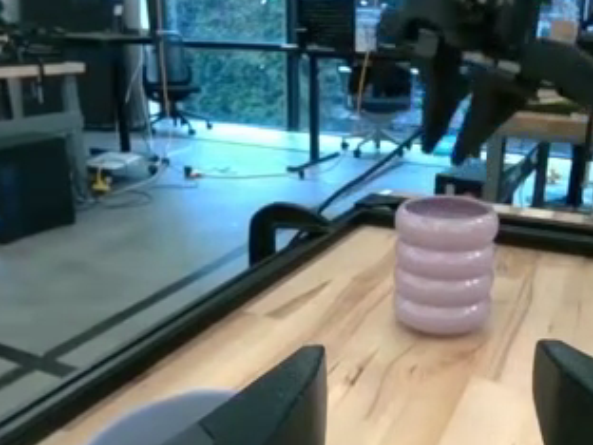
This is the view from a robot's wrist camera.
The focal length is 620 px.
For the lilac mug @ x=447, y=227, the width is 8.2 centimeters.
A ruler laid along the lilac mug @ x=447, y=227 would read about 12.4 centimeters.
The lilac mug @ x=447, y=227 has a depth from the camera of 51.0 centimeters.
